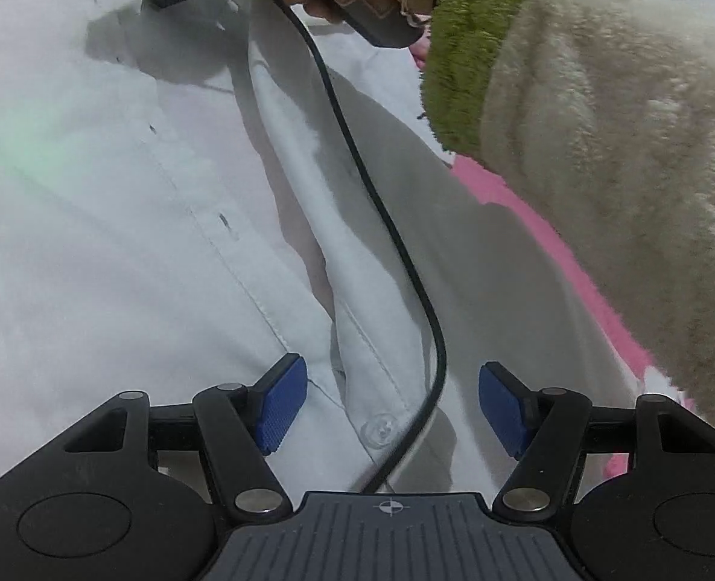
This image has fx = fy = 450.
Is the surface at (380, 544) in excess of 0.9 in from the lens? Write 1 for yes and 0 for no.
1

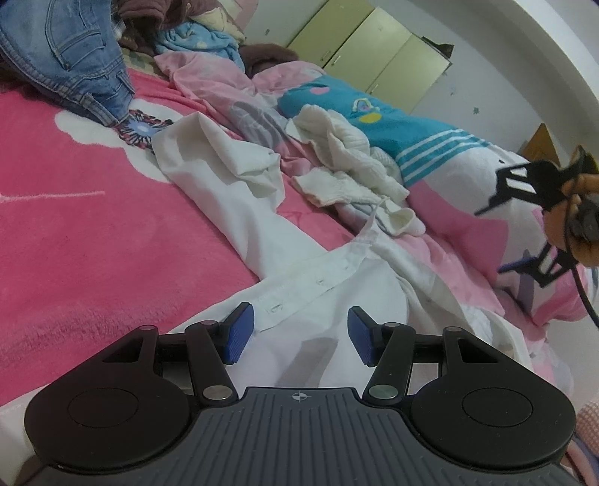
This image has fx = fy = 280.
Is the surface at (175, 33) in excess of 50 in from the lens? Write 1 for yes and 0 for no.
0

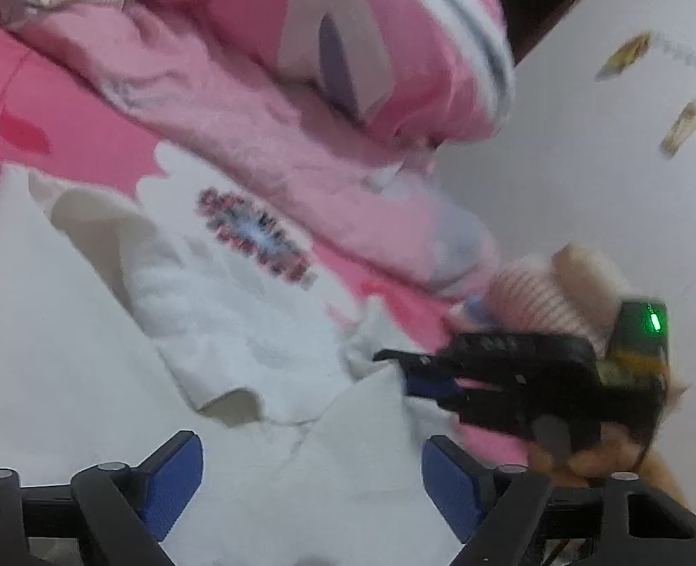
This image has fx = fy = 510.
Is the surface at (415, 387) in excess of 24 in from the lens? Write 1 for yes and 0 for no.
0

